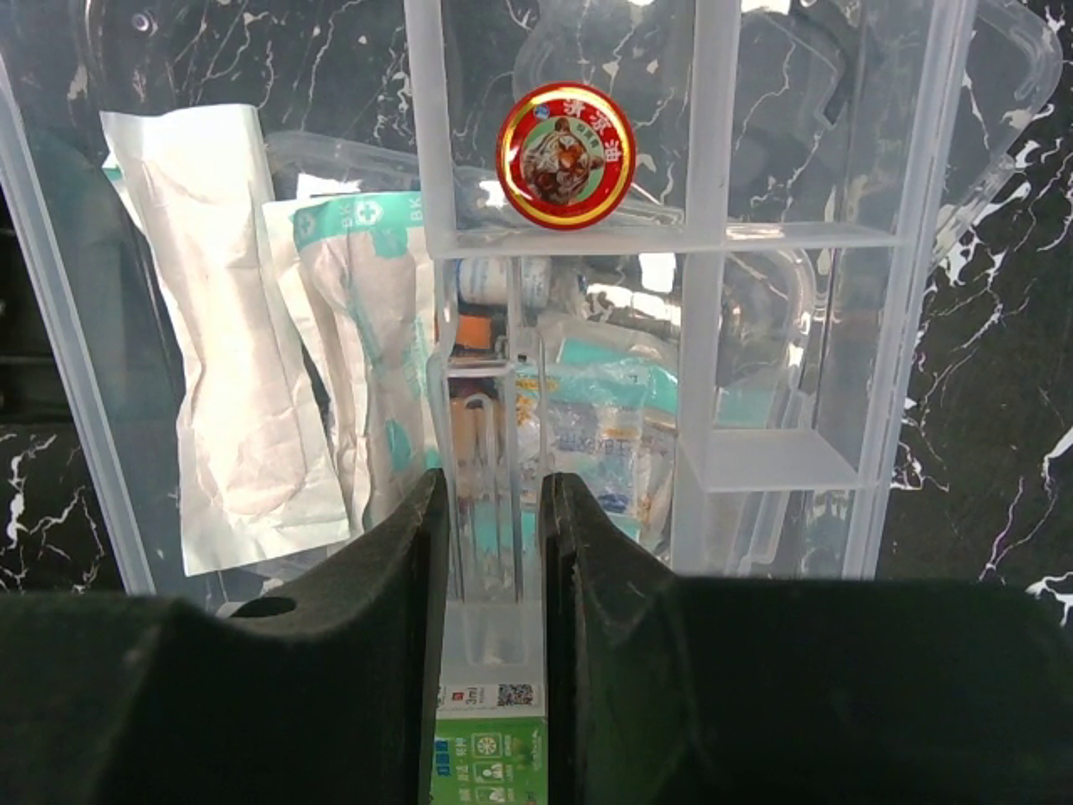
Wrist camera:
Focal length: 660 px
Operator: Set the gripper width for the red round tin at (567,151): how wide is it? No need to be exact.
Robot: 0.03 m
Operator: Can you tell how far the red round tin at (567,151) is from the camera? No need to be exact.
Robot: 0.13 m
